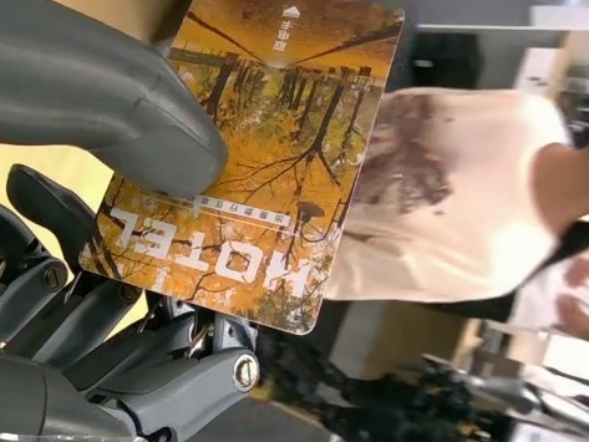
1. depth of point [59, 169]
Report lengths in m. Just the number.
0.411
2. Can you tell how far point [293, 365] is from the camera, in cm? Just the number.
228.5
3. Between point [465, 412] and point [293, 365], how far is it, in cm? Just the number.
69.4
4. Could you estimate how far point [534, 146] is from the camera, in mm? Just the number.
845
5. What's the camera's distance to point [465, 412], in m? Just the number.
1.933
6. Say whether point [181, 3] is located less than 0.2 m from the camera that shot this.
nope
